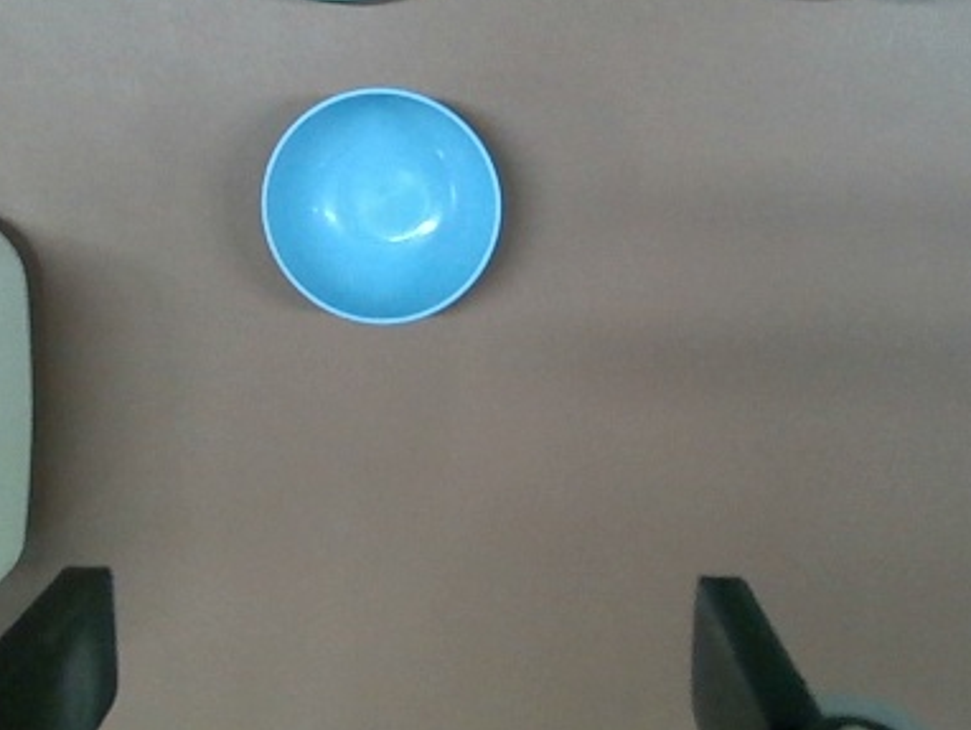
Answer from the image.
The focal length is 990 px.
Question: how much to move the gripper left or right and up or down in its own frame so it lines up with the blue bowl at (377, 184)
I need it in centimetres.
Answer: left by 5 cm / up by 7 cm

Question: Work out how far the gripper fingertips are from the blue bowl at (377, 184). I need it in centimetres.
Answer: 45 cm

